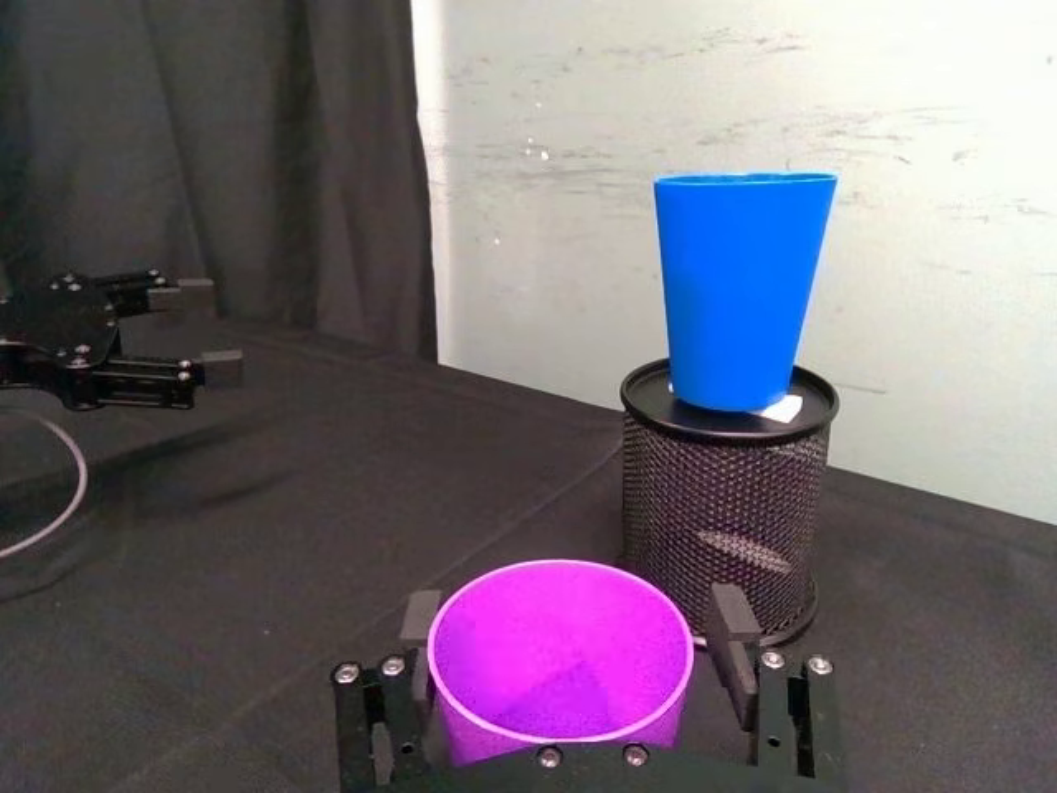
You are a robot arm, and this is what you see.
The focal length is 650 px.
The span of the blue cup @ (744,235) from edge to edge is 5 centimeters.
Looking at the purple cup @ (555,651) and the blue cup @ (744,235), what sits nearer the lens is the purple cup.
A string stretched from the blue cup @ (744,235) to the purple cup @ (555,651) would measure 14 centimeters.
